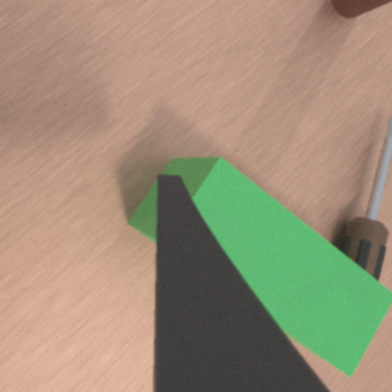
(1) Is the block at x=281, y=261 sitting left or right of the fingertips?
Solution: right
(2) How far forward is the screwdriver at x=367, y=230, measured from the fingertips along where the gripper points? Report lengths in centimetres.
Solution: 6.5 cm
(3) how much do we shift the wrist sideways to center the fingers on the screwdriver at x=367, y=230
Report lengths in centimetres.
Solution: right: 11.7 cm
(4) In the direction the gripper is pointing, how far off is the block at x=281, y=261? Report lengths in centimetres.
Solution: 1.6 cm
